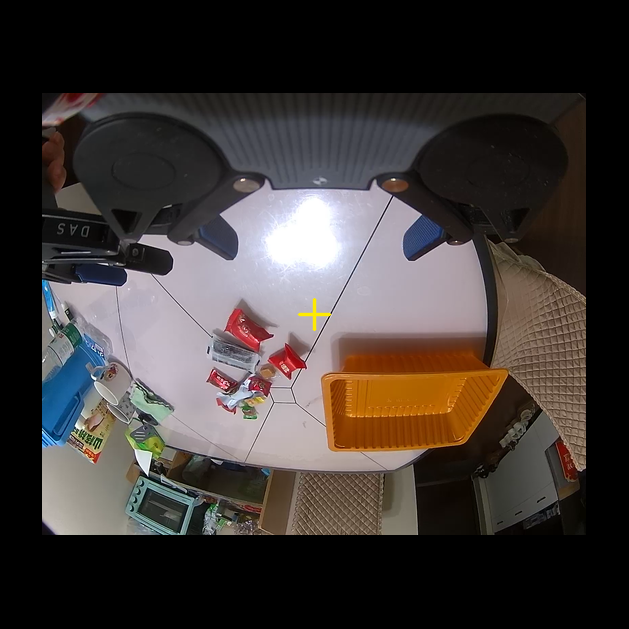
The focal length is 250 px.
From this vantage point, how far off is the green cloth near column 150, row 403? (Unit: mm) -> The depth is 509 mm.
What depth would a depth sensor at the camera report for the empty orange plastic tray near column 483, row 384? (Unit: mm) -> Roughly 338 mm.
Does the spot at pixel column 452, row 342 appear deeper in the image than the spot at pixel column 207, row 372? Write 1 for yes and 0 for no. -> 0
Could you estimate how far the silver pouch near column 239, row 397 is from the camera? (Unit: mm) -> Somewhere near 439 mm.
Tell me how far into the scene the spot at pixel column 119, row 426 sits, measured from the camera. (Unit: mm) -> It's roughly 1005 mm from the lens.
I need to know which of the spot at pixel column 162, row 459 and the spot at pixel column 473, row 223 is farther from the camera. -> The spot at pixel column 162, row 459 is the more distant one.
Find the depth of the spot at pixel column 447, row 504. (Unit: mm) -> About 2081 mm.
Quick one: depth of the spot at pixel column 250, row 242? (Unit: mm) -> Maybe 300 mm.
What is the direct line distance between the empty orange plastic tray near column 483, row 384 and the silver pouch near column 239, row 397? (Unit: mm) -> ~428 mm
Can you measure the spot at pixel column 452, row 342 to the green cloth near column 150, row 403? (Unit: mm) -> About 675 mm apart.
